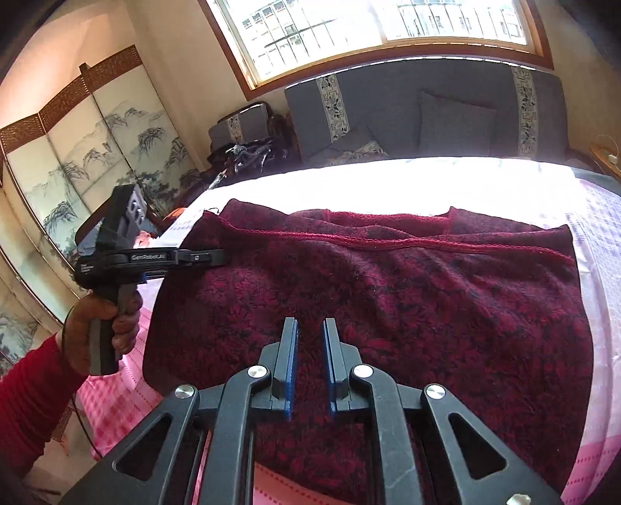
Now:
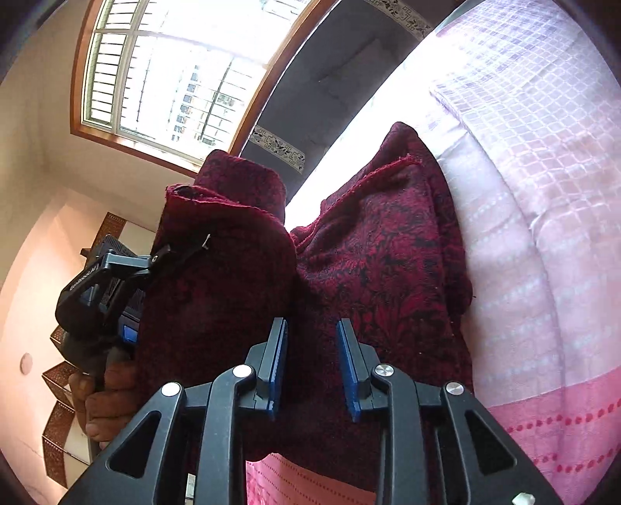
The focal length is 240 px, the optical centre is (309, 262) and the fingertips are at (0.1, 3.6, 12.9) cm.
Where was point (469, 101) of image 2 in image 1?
[599, 257]
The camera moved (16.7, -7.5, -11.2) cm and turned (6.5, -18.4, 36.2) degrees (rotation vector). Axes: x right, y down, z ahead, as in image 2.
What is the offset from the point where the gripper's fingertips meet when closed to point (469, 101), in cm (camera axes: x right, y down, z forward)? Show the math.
Match in image 1: (599, 257)
Lens distortion: too large to triangulate
Estimated depth ≈ 13.7 cm
Right of the camera ≈ 14.0 cm
Down from the camera ≈ -14.1 cm
From the fingertips = (right, down, depth) - fingertips = (14.0, -14.1, 13.7) - (0.1, 3.6, 12.9) = (13.9, -17.7, 0.8) cm
Is that point where the fingertips would close? no
